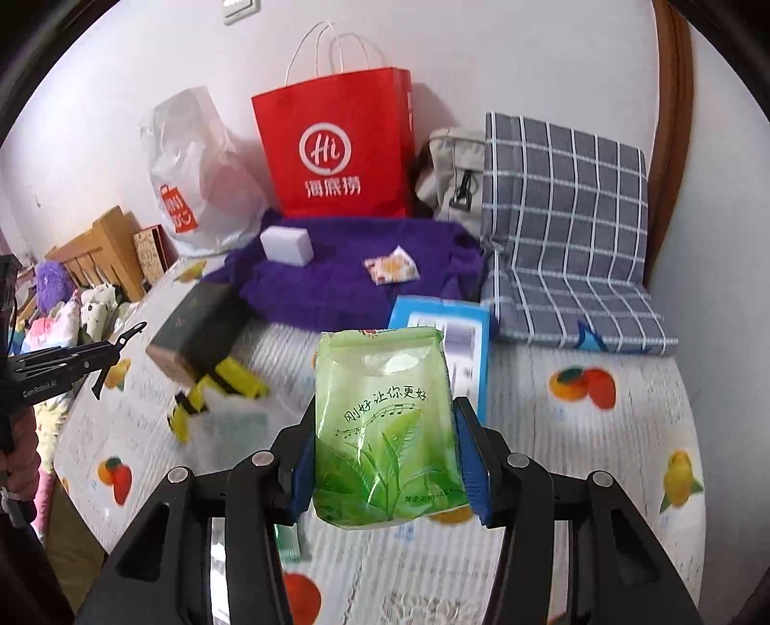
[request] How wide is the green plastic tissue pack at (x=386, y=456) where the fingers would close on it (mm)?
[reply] About 47 mm across.
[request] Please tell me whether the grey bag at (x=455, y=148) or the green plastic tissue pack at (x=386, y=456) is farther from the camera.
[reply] The grey bag lies farther out.
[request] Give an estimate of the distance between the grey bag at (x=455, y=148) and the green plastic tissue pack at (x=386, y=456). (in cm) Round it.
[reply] Around 42 cm.
